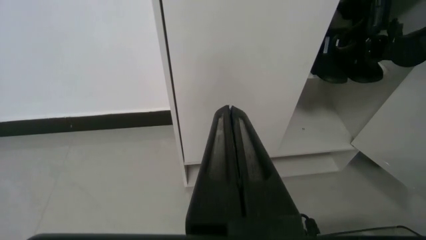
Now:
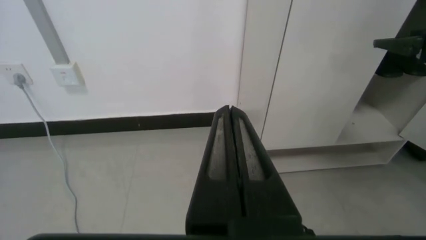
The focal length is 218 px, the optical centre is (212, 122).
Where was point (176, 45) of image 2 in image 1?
[81, 34]
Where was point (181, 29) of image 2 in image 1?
[82, 14]
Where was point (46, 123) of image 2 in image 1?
out of view
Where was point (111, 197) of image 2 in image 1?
[19, 212]
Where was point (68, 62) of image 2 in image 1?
out of view
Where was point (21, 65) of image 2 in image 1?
out of view
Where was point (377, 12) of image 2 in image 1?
out of view
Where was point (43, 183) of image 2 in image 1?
out of view
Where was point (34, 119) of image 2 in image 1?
out of view
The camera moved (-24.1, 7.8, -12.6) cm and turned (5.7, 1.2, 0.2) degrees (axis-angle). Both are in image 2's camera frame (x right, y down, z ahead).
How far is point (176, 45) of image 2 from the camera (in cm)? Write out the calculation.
Match in image 1: (81, 34)
Lens distortion: small
With the camera's turn undone = (81, 34) rotated by (-5.7, -1.2, -0.2) degrees = (79, 58)
Disparity in x = 79 - 176 = -97 px
Pixels from centre = 79 - 212 = -133 px
Depth = (focal length * move right - pixels from centre * move ahead) / disparity = (218 * (-24.1) - (-133) * (-12.6)) / (-97) = (-5253.8 - 1675.8) / (-97) = -6929.6 / (-97) = 71.4 cm
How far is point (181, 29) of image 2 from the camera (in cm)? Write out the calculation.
Match in image 1: (82, 14)
Lens distortion: small
With the camera's turn undone = (82, 14) rotated by (-5.7, -1.2, -0.2) degrees = (81, 39)
Disparity in x = 81 - 181 = -100 px
Pixels from centre = 81 - 212 = -131 px
Depth = (focal length * move right - pixels from centre * move ahead) / disparity = (218 * (-24.1) - (-131) * (-12.6)) / (-100) = (-5253.8 - 1650.6) / (-100) = -6904.4 / (-100) = 69.0 cm
